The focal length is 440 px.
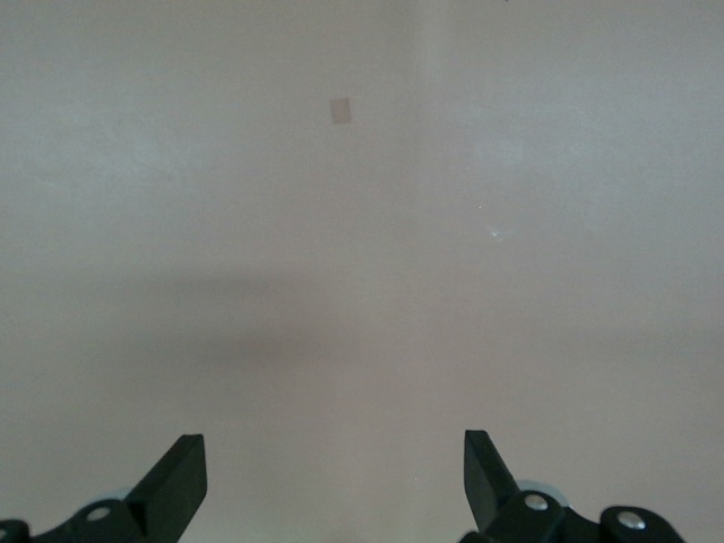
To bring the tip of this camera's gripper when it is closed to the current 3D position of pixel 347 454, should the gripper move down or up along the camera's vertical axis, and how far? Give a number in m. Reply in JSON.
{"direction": "down", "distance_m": 0.191}

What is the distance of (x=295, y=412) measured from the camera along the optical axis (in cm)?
61.5

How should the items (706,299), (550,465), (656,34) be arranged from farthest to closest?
(550,465) → (706,299) → (656,34)

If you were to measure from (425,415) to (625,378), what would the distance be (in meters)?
0.27

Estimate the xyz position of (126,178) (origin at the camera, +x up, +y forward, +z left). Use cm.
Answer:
(12.7, 56.5, 31.1)

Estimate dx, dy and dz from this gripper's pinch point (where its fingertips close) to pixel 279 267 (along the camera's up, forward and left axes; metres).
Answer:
(0.074, 0.413, 0.102)

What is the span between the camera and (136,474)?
646 mm

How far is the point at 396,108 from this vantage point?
53.3 cm

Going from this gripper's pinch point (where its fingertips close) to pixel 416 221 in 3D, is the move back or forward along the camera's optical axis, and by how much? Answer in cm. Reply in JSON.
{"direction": "forward", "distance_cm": 39.3}

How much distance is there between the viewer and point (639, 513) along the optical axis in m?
0.10

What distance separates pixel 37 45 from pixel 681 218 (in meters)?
0.83

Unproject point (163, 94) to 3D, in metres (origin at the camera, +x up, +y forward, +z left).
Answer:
(0.227, 0.543, 0.252)

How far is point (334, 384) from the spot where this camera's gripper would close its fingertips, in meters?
0.45

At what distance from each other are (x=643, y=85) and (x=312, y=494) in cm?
69.2

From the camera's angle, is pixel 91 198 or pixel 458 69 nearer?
pixel 458 69

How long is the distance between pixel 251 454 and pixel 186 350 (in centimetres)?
17.8

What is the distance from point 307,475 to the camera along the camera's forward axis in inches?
24.94

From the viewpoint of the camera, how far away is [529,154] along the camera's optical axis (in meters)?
0.54

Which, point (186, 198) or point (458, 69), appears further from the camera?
point (186, 198)

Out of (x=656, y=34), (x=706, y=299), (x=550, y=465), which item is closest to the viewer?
(x=656, y=34)

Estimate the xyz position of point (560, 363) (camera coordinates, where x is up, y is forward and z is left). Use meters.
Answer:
(-0.117, 0.583, -0.260)

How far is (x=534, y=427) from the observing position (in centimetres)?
60.2

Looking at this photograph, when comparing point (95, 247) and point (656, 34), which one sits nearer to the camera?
point (656, 34)

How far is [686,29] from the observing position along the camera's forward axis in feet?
1.65

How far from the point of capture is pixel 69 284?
59.6 cm

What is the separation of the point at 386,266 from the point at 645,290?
13.16 inches

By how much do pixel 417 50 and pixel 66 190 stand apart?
1.592 ft
